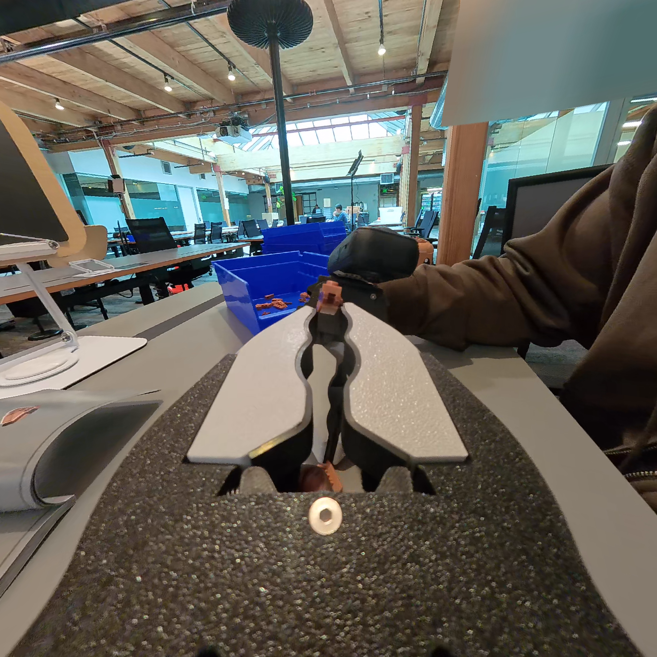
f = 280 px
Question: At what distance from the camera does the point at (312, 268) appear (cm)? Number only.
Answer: 63.6

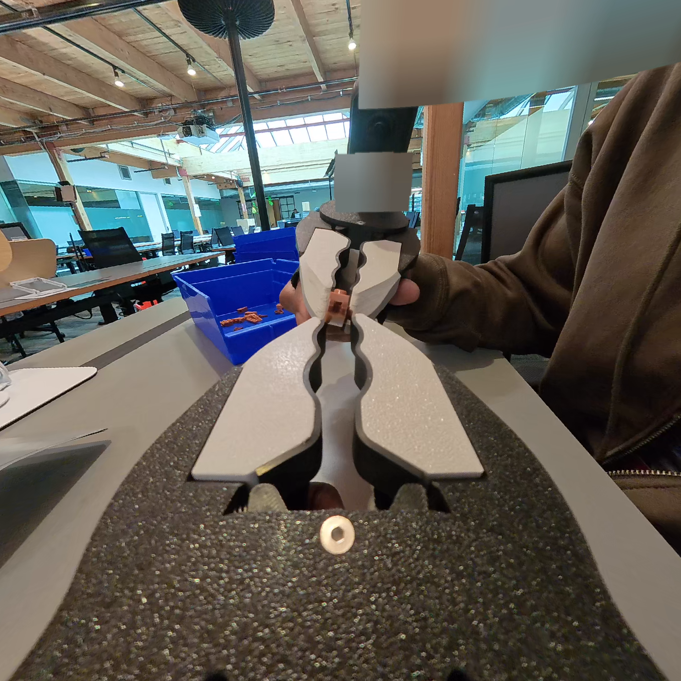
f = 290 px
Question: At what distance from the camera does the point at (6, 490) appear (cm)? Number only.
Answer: 22.7

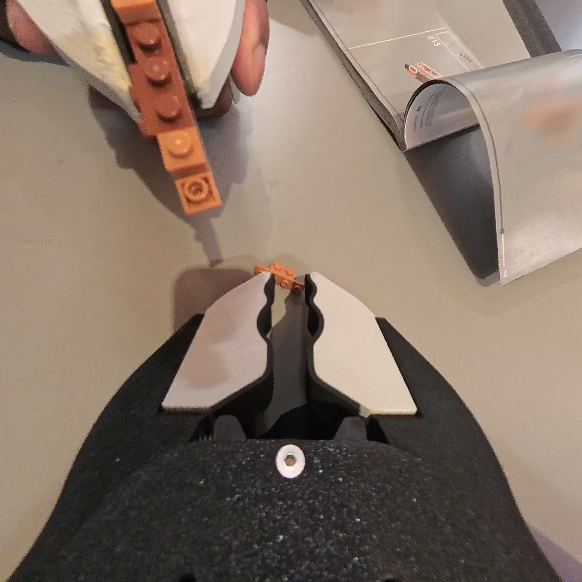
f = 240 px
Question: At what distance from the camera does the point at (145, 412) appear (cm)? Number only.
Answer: 6.2

